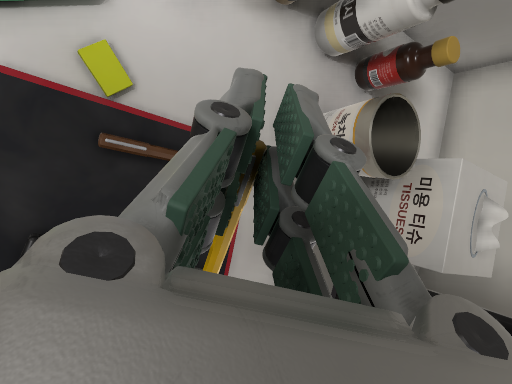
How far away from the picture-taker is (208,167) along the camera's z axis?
0.062 m

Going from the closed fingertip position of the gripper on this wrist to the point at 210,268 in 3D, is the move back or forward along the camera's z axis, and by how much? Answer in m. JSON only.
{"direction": "forward", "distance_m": 0.058}

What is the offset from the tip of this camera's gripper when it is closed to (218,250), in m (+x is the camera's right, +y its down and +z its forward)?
(-0.022, 0.050, 0.048)

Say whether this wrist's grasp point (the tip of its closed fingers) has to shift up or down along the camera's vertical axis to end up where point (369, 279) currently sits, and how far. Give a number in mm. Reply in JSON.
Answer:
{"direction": "down", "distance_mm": 35}

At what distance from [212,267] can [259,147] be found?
84mm

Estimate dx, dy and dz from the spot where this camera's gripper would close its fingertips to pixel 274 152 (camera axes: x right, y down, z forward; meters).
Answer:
(0.007, 0.000, 0.011)

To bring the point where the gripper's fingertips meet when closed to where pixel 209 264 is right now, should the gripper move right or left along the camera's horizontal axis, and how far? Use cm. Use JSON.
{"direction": "left", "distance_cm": 2.9}

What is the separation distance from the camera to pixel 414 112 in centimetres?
28.8

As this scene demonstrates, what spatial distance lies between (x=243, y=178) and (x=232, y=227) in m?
0.034

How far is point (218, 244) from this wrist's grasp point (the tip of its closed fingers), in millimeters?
69

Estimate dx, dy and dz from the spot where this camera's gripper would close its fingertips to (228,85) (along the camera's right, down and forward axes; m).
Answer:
(-0.027, -0.084, 0.167)

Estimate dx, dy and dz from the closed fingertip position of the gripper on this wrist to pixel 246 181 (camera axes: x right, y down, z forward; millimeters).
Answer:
(-6, 12, 17)

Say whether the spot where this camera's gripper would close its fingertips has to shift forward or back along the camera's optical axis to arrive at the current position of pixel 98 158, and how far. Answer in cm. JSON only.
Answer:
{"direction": "forward", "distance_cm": 11.0}

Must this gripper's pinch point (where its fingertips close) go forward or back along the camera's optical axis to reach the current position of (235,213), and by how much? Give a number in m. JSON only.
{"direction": "forward", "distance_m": 0.032}

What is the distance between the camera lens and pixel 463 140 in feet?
1.568

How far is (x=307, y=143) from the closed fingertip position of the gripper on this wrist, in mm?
37

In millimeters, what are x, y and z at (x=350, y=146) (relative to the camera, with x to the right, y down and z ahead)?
(27, -13, 90)

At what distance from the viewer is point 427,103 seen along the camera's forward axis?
18.65 inches

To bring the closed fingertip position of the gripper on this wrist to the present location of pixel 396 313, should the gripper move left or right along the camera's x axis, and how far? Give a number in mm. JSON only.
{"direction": "right", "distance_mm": 22}
